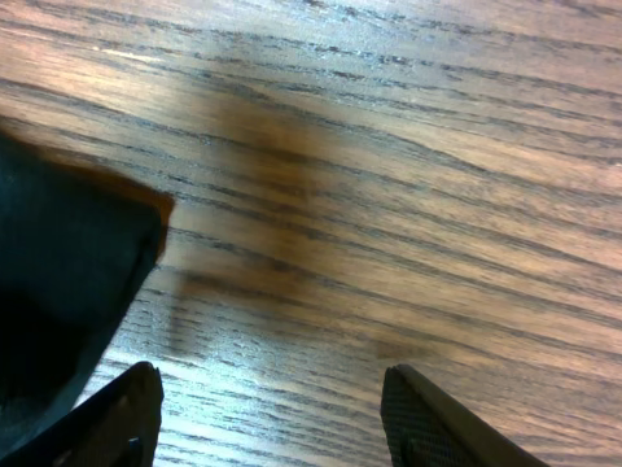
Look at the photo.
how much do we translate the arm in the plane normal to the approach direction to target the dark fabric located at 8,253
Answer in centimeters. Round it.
Jog 6 cm to the left and 3 cm up.

